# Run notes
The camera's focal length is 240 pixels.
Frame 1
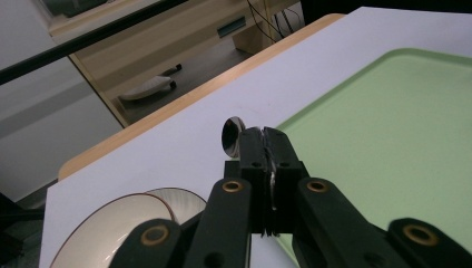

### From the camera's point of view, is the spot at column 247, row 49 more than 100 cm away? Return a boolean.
true

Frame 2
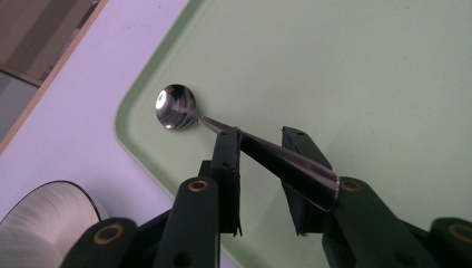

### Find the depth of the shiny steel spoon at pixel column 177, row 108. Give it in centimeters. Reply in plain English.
Maybe 18.4 cm.

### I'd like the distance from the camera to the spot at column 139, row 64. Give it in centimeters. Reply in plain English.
25.2 cm or so.

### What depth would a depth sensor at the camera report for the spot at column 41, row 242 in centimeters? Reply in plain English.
Looks like 20.6 cm.

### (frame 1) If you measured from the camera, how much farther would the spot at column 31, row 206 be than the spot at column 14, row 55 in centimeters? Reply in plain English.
29.2 cm behind.

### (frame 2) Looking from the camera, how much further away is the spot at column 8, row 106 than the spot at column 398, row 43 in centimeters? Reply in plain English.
Something like 93.3 cm.

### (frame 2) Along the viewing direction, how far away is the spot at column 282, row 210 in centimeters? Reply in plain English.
It's roughly 13.4 cm from the lens.

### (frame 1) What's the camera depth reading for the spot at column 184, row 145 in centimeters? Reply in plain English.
Somewhere near 39.5 cm.

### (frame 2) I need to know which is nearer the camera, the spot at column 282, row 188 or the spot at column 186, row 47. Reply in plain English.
It's the spot at column 282, row 188.

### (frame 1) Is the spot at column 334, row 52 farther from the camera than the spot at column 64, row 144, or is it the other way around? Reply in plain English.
The spot at column 64, row 144 is more distant.

